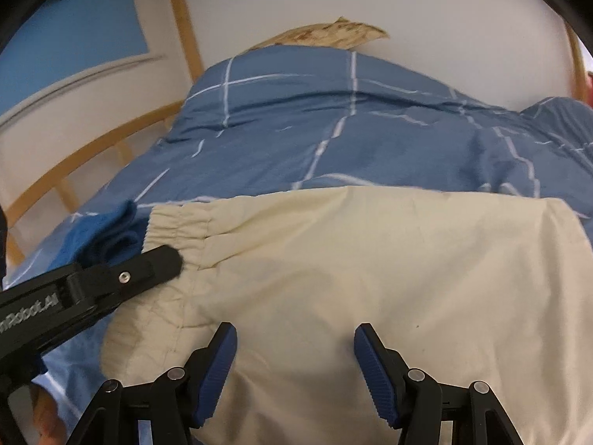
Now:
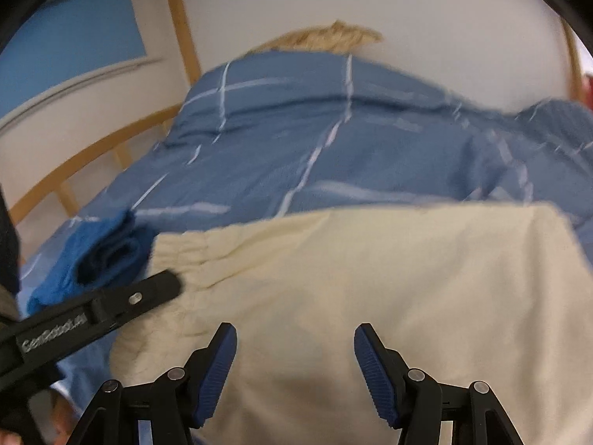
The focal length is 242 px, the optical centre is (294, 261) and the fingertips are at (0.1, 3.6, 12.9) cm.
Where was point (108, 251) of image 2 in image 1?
[108, 243]
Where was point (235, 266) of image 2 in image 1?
[242, 243]
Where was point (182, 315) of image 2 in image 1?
[182, 302]
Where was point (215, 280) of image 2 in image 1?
[219, 259]
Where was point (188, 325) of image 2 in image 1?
[188, 315]
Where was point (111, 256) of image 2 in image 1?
[110, 248]
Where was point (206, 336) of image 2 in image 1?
[210, 332]
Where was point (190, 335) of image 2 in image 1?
[191, 326]
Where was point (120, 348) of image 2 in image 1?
[112, 343]
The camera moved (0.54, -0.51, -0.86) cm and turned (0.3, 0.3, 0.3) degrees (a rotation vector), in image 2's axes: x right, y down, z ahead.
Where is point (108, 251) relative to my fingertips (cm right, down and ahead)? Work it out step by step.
Match in image 1: (108, 243)
Lens distortion: too large to triangulate
Depth ~ 21.1 cm
Right of the camera ~ -20.7 cm
Down from the camera ~ -1.1 cm
From the fingertips = (right, down, depth) - fingertips = (-20.7, -1.1, 21.1) - (0.1, 3.6, 12.9) = (-20.8, -4.7, 8.2) cm
Would the fingertips close on that exact spot? no
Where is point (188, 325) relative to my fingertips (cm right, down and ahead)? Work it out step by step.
Match in image 1: (188, 315)
Lens distortion: too large to triangulate
Depth ~ 13.5 cm
Right of the camera ~ -6.5 cm
Down from the camera ~ 4.0 cm
From the fingertips = (right, down, depth) - fingertips = (-6.5, 4.0, 13.5) - (0.1, 3.6, 12.9) = (-6.6, 0.4, 0.6) cm
Would the fingertips close on that exact spot? no
